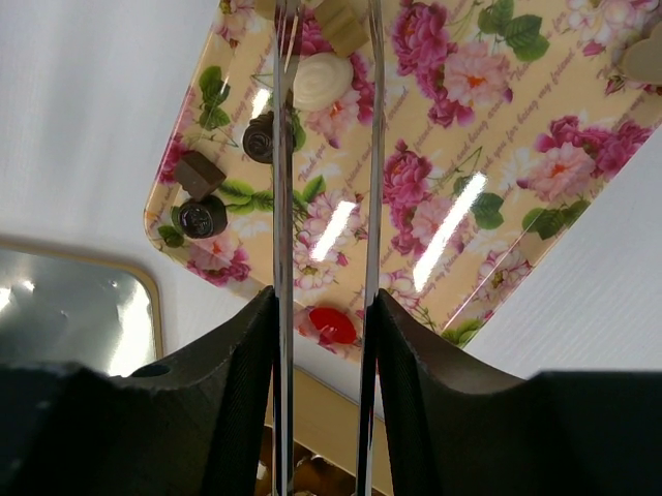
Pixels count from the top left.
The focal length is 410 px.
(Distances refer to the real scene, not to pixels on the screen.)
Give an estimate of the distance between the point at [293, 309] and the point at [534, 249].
About 6.0 inches

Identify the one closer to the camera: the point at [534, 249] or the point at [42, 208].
The point at [534, 249]

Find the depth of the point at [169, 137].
About 9.7 inches

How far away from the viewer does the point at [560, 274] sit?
About 9.4 inches

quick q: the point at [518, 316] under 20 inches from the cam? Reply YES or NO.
YES

